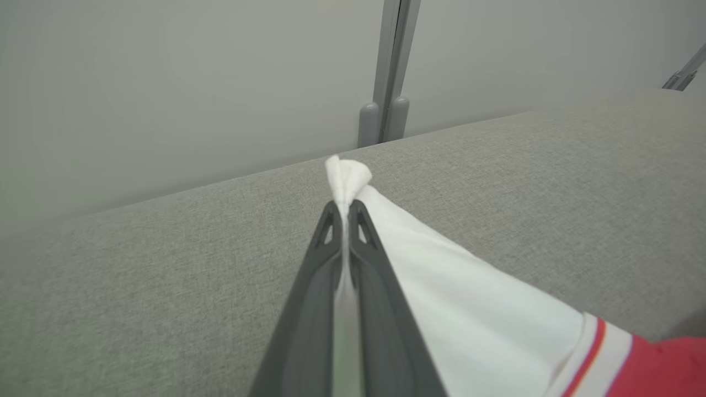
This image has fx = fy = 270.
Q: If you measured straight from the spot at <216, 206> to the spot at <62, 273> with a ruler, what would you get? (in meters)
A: 0.100
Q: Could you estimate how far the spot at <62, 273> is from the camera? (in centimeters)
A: 16.0
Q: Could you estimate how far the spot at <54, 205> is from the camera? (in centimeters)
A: 42.6
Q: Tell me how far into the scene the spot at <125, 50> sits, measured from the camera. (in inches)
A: 12.7
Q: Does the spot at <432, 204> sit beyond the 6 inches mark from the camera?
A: yes
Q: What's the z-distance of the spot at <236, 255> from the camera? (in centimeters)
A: 17.1
